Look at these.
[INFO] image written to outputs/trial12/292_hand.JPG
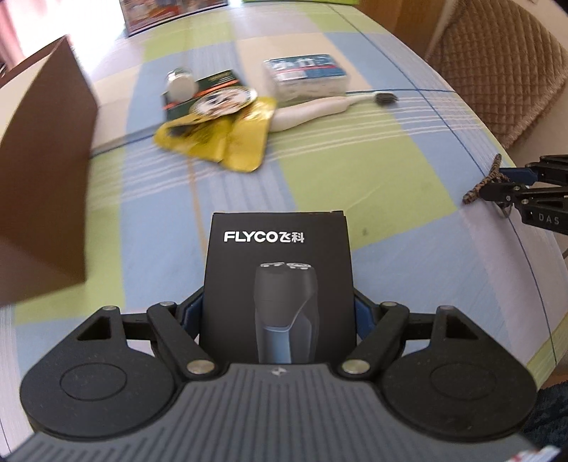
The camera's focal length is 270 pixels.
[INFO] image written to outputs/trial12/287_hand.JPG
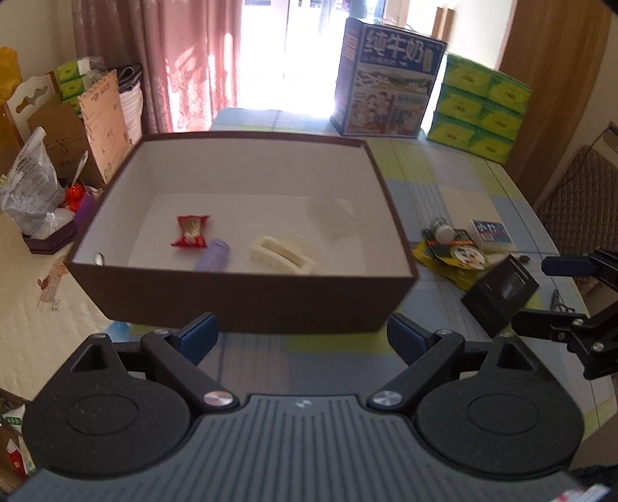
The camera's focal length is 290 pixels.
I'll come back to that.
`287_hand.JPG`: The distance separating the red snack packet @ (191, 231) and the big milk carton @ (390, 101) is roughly 0.521 metres.
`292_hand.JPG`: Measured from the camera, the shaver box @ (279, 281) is 0.122 metres away.
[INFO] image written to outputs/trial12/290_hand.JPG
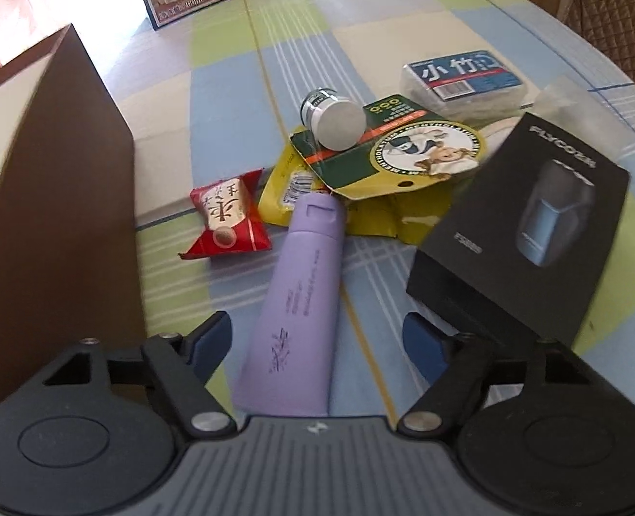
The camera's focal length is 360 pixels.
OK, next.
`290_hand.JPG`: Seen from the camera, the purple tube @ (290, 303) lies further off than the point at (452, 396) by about 0.096 metres.
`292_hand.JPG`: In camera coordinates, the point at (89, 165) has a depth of 0.222 metres.
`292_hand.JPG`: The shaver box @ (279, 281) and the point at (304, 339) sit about 0.030 metres from each other.
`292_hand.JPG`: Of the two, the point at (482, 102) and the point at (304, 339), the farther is the point at (482, 102).
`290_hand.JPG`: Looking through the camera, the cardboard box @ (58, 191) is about 0.127 metres away.
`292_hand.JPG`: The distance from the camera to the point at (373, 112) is 0.261 metres.
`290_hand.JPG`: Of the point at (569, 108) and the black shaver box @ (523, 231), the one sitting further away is the point at (569, 108).
